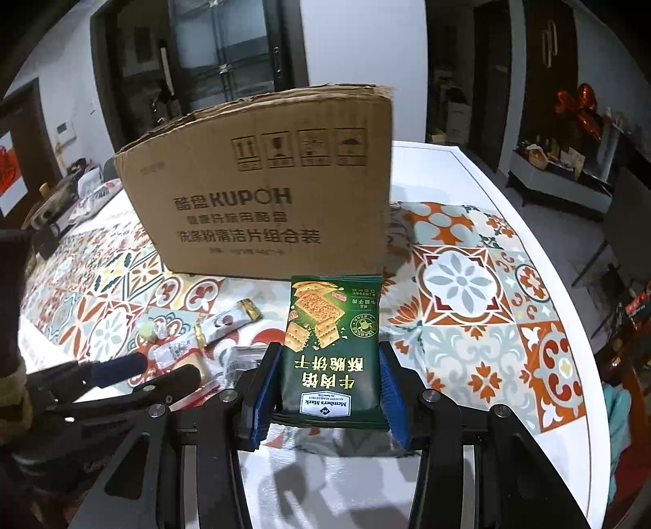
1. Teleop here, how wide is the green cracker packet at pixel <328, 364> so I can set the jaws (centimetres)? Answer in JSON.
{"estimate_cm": 4.2}
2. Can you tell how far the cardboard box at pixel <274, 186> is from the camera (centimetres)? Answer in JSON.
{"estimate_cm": 15.1}
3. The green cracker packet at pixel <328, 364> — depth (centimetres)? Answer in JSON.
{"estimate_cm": 10.3}
